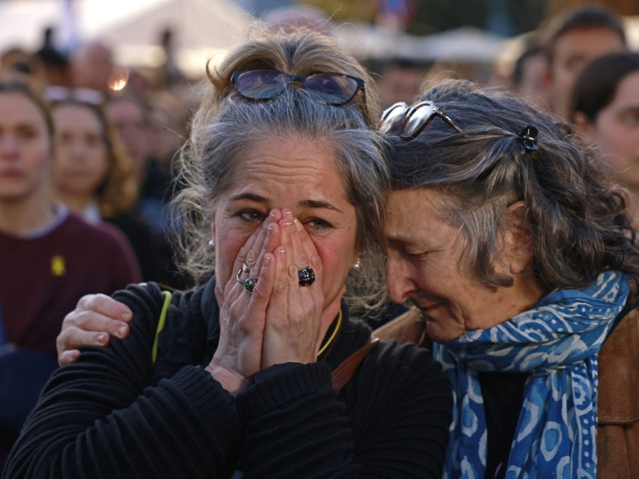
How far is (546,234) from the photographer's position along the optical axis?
273 cm

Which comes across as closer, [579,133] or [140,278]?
[579,133]

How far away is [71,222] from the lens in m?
4.77

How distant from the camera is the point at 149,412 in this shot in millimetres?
2318

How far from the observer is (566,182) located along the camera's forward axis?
2758mm

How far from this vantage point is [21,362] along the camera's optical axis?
392cm

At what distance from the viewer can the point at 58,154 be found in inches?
236

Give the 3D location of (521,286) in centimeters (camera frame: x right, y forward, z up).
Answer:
(65, 285, -15)

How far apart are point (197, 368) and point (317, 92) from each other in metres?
0.92

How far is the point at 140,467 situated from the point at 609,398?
1.39 metres

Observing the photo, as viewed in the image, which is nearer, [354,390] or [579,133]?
[354,390]

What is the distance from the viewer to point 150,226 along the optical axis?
615 centimetres

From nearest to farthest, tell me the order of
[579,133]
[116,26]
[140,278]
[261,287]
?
[261,287] < [579,133] < [140,278] < [116,26]

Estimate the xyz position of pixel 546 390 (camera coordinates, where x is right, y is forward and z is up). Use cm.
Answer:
(70, 272, -46)

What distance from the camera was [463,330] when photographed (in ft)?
9.27

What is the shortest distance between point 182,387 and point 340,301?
2.25ft

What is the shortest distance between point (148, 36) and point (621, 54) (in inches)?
522

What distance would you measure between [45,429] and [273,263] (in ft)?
2.49

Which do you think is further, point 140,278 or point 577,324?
point 140,278

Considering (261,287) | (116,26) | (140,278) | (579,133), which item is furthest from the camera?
(116,26)

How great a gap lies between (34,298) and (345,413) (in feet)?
7.51

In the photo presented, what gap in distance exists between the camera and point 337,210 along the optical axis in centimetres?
262

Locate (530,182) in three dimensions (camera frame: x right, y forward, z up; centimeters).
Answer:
(65, 273, 18)
